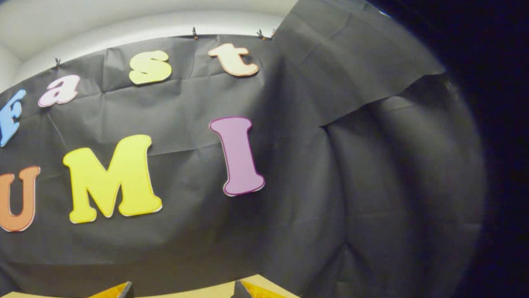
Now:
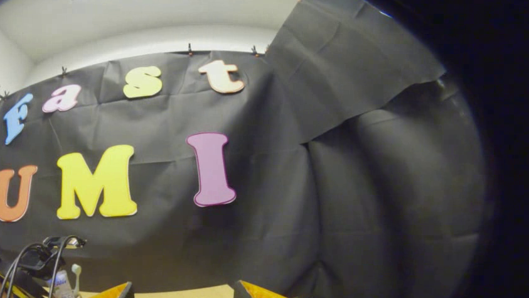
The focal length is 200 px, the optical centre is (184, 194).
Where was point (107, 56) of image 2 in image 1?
[104, 45]
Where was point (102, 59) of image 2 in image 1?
[99, 48]
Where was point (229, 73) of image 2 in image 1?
[240, 56]
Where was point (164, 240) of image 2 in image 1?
[195, 235]
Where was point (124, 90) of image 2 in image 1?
[130, 77]
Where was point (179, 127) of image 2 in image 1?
[197, 113]
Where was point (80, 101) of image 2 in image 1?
[80, 92]
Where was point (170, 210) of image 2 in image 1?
[199, 202]
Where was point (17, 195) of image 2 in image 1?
[22, 202]
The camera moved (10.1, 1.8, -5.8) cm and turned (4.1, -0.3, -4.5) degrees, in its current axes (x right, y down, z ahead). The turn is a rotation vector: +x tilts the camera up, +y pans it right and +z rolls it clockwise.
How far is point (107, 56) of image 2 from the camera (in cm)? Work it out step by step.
In image 1: (104, 45)
Lens distortion: too large to triangulate
Depth by eye ≈ 89.7 cm
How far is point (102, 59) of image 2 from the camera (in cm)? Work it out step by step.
In image 1: (99, 48)
Lens distortion: too large to triangulate
Depth by eye ≈ 89.4 cm
